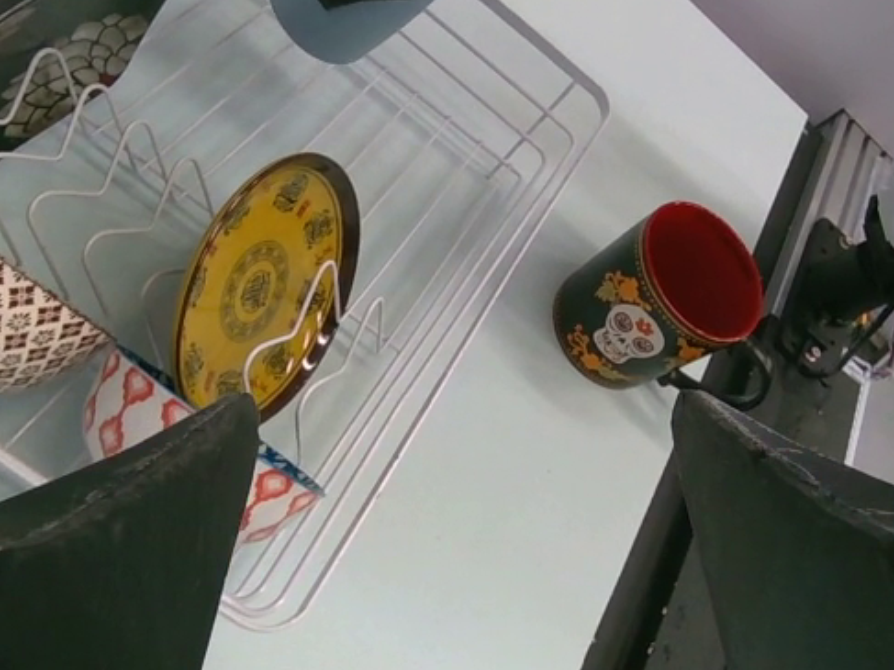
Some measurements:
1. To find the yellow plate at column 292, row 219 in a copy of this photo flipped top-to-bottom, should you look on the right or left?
left
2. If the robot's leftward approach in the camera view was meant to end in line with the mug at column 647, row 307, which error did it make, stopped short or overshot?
overshot
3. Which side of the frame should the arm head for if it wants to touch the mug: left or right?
right
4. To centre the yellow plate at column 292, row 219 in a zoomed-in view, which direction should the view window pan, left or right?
left
